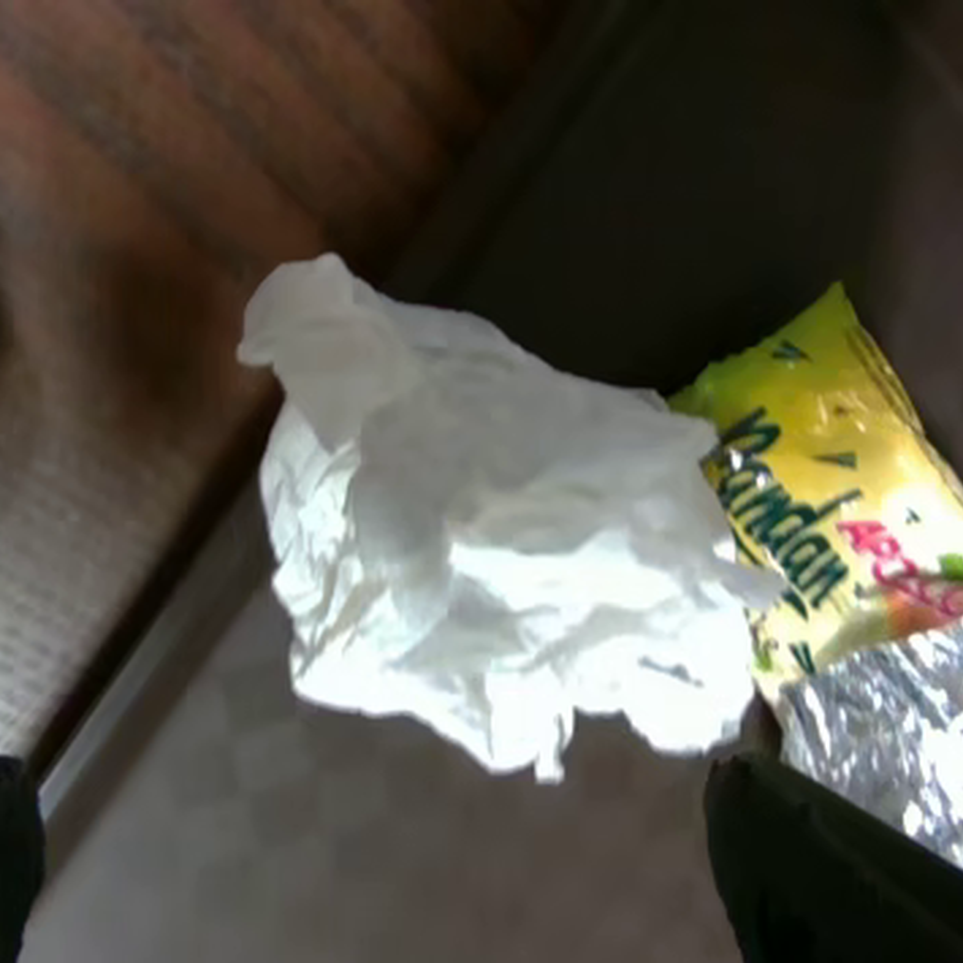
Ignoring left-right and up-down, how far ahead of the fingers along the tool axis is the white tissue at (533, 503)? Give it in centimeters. 3.4
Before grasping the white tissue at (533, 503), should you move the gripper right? yep
